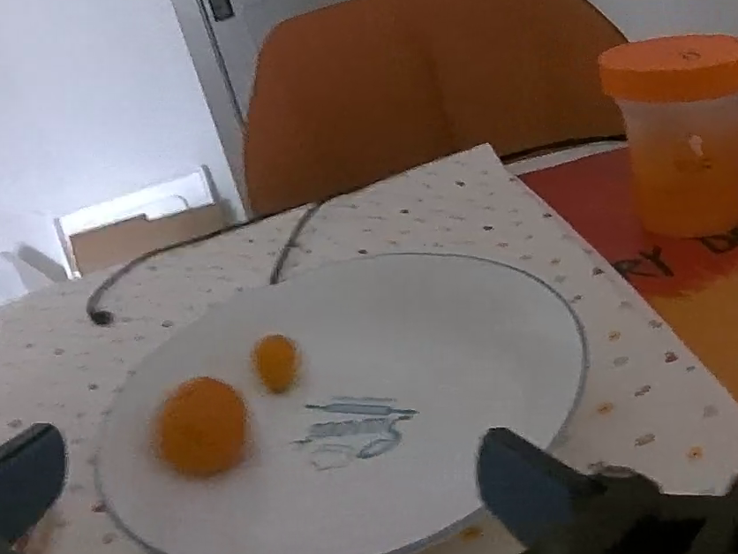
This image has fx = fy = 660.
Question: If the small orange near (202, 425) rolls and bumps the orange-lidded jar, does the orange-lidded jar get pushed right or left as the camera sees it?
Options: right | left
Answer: right

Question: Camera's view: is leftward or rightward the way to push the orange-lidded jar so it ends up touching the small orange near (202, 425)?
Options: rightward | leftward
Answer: leftward

